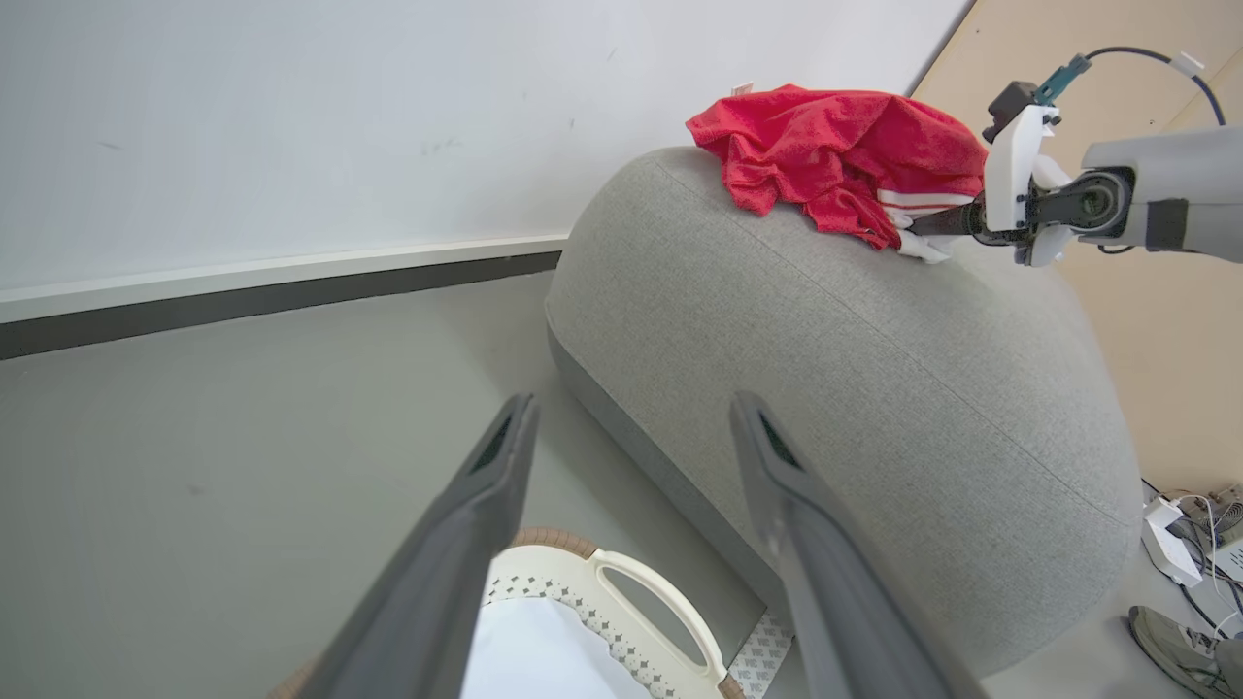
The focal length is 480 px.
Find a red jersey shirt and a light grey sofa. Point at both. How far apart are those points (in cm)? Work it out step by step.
Red jersey shirt: pixel (836, 146), depth: about 39.4 cm
Light grey sofa: pixel (826, 359), depth: about 37.2 cm
Difference across the image: about 18.1 cm
Depth difference = 39.4 - 37.2 = 2.2 cm
Distance = sqrt(difference across the image^2 + depth difference^2) = sqrt(18.1^2 + 2.2^2) = 18.2 cm
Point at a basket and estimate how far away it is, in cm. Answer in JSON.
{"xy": [592, 573], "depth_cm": 33.0}
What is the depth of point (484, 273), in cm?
74.1
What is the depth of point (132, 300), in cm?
42.6
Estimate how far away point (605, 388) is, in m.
0.513
